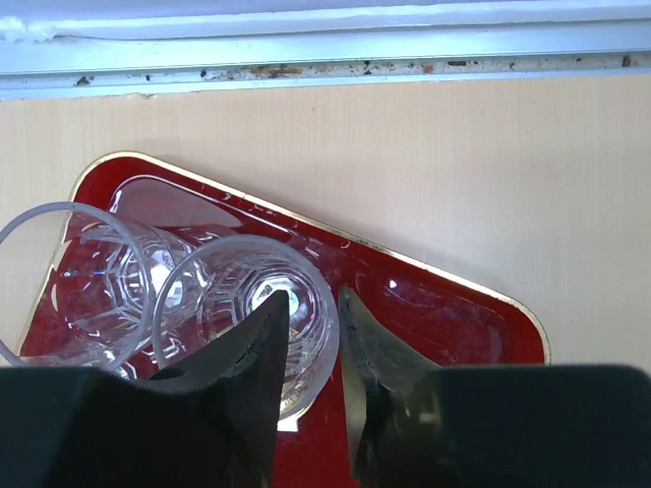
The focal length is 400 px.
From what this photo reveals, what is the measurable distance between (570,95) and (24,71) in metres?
0.296

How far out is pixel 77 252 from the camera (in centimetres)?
19.5

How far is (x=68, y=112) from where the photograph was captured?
21.4 cm

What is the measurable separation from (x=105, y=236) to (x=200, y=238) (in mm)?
45

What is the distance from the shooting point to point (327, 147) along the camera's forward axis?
20.5cm

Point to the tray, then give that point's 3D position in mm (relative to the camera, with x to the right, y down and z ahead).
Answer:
(448, 314), at (59, 33, 198)

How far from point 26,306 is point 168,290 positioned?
0.329 ft

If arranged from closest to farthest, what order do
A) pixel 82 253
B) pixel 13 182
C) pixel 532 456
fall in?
pixel 532 456
pixel 82 253
pixel 13 182

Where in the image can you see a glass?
[240,279]

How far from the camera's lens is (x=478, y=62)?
0.215 m

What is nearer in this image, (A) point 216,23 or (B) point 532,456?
(B) point 532,456

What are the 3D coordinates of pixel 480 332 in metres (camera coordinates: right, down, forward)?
(0.075, 0.042, 0.196)

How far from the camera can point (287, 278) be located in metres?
0.188

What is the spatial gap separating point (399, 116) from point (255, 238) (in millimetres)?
95

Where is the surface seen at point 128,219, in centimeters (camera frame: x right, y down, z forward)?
(-10.1, -1.4, 20.3)

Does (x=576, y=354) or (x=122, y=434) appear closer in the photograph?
(x=122, y=434)

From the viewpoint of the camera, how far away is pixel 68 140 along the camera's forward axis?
8.40 inches

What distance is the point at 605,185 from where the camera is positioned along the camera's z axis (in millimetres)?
196

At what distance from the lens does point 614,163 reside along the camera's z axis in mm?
196
